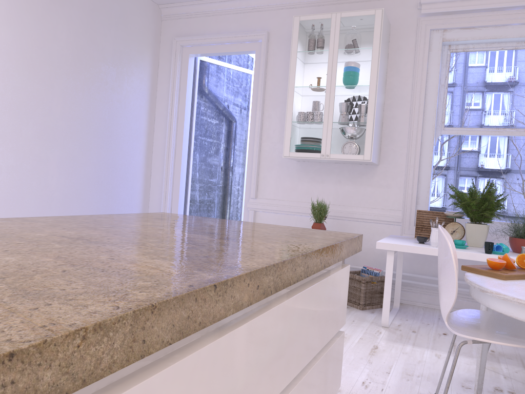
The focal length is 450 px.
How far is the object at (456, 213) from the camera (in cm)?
362.5
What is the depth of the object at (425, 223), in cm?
377.6
